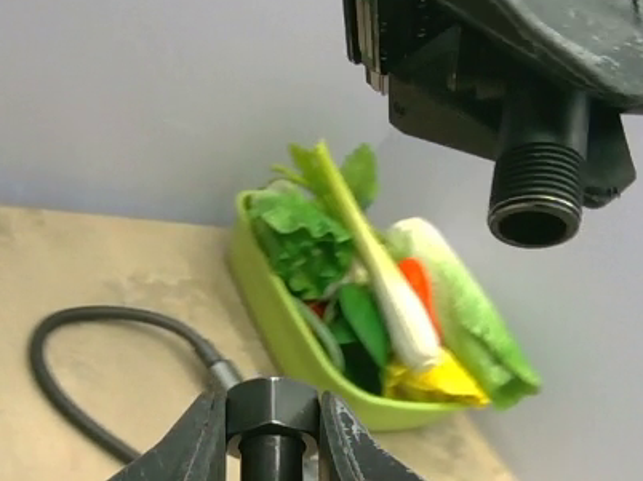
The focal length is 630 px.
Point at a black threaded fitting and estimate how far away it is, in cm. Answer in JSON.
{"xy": [538, 178], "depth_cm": 13.9}
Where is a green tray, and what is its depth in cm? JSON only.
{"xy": [295, 352], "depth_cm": 67.6}
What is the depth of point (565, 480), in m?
0.782
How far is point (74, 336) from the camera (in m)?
0.592
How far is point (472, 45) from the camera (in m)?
0.166
